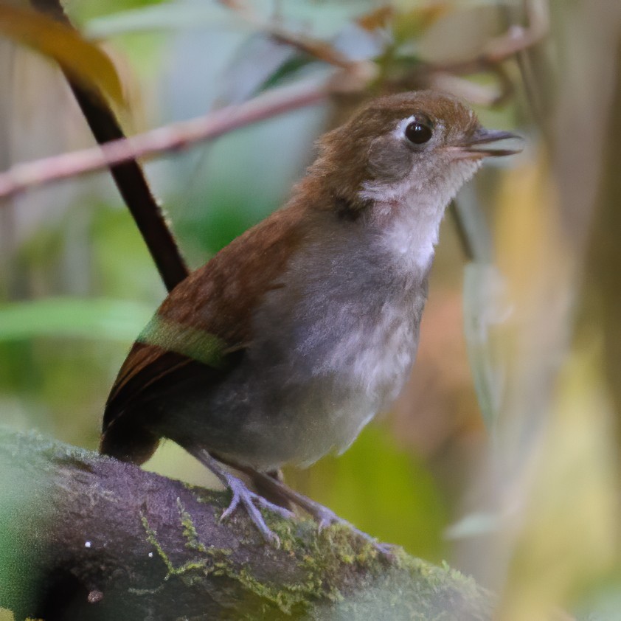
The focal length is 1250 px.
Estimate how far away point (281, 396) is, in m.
0.339
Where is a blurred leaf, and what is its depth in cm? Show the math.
Pixel: (480, 335)
Endpoints: (479, 263), (489, 428)
Size in the image = sqrt((489 - 479)^2 + (428 - 263)^2) = 165 px
Real size ≈ 5.0 cm
Distance from the camera = focal length * real size / size in the image = 1250 * 5.0 / 165 = 37.9 cm
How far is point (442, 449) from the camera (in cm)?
48.3
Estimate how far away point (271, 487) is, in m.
0.377
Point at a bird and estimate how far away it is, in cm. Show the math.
Pixel: (302, 308)
Endpoints: (140, 463), (465, 105)
Size in the image = sqrt((465 - 140)^2 + (463 - 105)^2) = 484 px
Real size ≈ 13.5 cm
Distance from the camera = focal length * real size / size in the image = 1250 * 13.5 / 484 = 34.9 cm
